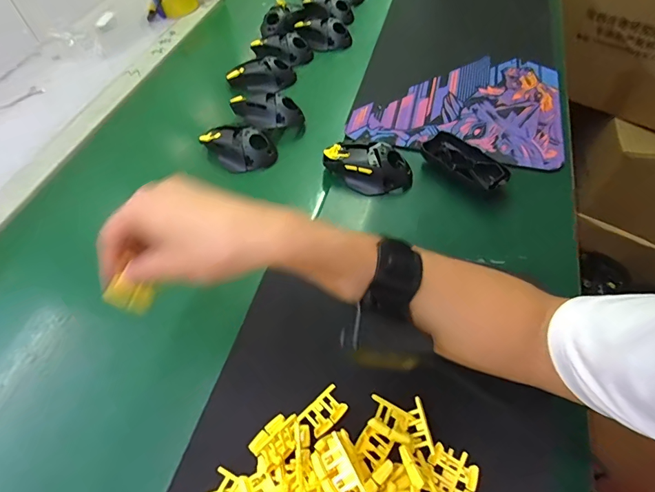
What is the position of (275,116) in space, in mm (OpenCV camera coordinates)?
(-74, -187, 567)

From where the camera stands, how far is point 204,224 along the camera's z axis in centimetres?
27.8

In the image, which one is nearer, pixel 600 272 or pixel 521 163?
pixel 521 163

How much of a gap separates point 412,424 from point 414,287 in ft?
0.442

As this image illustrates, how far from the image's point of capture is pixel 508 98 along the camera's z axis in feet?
1.953

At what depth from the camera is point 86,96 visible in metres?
0.714

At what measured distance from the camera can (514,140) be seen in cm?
54.5

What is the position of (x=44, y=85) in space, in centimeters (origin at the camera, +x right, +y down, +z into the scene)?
(-52.6, -29.9, 74.0)

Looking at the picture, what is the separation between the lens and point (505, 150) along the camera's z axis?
532 millimetres

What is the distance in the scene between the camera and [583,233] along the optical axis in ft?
2.990

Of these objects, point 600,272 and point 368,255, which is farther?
point 600,272

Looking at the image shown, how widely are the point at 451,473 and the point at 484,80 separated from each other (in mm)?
556

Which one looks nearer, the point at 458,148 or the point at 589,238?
the point at 458,148

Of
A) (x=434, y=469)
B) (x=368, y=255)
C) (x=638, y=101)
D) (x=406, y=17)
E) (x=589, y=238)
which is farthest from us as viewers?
(x=638, y=101)

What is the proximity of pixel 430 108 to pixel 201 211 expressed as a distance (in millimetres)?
434

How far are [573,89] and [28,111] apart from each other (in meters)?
1.312

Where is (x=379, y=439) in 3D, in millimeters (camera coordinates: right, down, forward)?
(43, 160, 339)

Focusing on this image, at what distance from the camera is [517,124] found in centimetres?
56.0

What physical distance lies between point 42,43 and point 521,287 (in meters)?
1.002

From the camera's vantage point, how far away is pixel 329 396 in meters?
0.364

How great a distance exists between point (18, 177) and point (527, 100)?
78.5 cm

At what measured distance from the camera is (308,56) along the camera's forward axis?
687mm

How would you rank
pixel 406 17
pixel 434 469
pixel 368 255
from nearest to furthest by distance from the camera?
pixel 368 255 < pixel 434 469 < pixel 406 17
